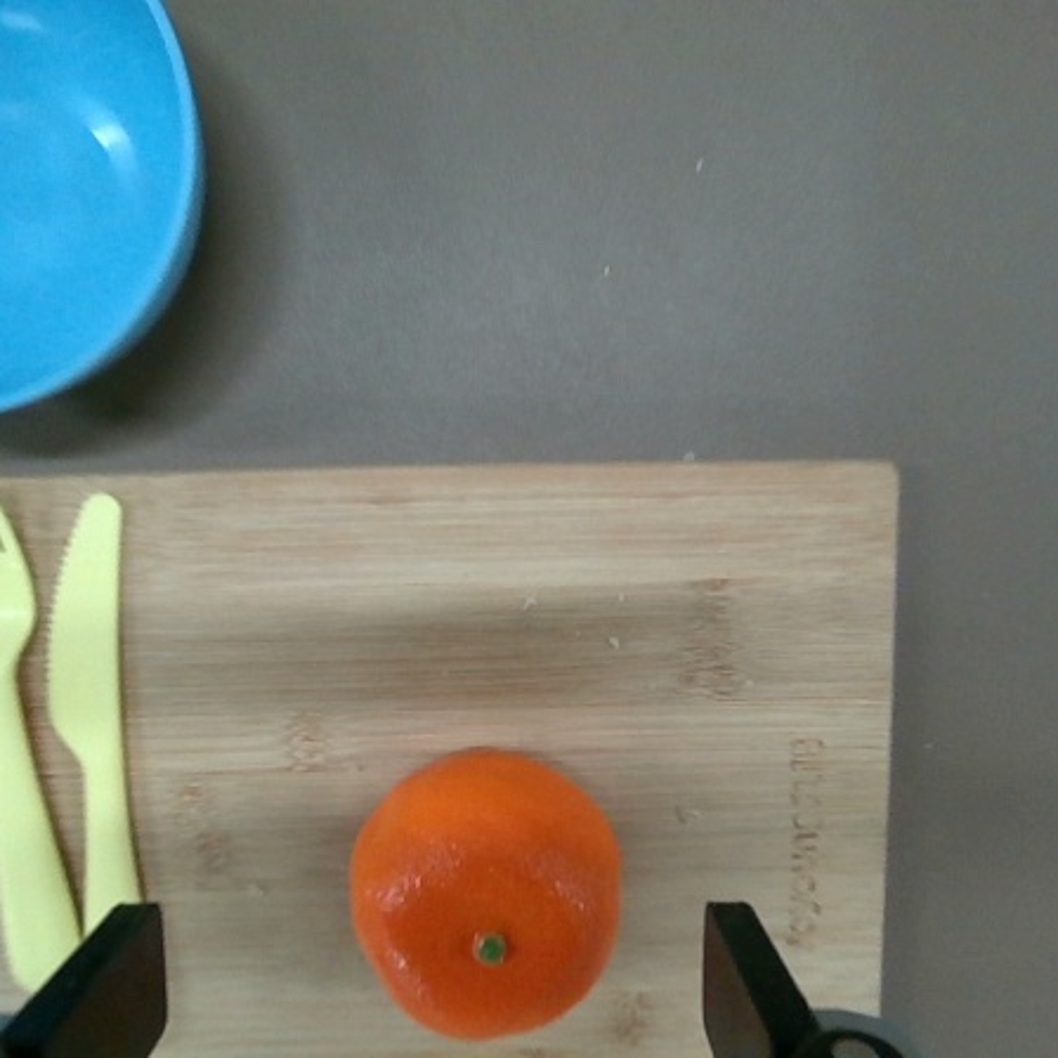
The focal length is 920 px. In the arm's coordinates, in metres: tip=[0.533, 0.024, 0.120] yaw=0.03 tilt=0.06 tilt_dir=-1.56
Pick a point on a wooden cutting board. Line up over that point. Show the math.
Wooden cutting board: at (676, 615)
Spot straight below the gripper: (458, 746)
Gap right in the picture ≈ 0.066 m
Gap up in the picture ≈ 0.032 m
Picture right, in the arm's axes = (cos(yaw), sin(yaw)) = (cos(0.03), sin(0.03)) = (1.000, 0.030)
Picture up, in the arm's axes = (-sin(yaw), cos(yaw)) = (-0.030, 1.000)
Move = gap right × picture right + gap up × picture up = 0.066 × (1.000, 0.030) + 0.032 × (-0.030, 1.000) = (0.065, 0.034) m
New position = tip + move = (0.533, 0.024) + (0.065, 0.034) = (0.598, 0.058) m
Length of the move = √(0.065² + 0.034²) = 0.073 m
Lined up before moving (within 0.02 m)? 0.073 ≥ 0.02, so no
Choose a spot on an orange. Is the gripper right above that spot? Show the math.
Orange: at (487, 893)
Spot straight below the gripper: (458, 746)
Gap right in the picture ≈ 0.008 m
Gap up in the picture ≈ -0.026 m
Picture right, in the arm's axes = (cos(yaw), sin(yaw)) = (cos(0.03), sin(0.03)) = (1.000, 0.030)
Picture up, in the arm's axes = (-sin(yaw), cos(yaw)) = (-0.030, 1.000)
Move = gap right × picture right + gap up × picture up = 0.008 × (1.000, 0.030) + (-0.026) × (-0.030, 1.000) = (0.009, -0.026) m
New position = tip + move = (0.533, 0.024) + (0.009, -0.026) = (0.542, -0.002) m
Length of the move = √(0.009² + (-0.026)²) = 0.028 m
Lined up (within 0.02 m)? 0.028 ≥ 0.02, so no
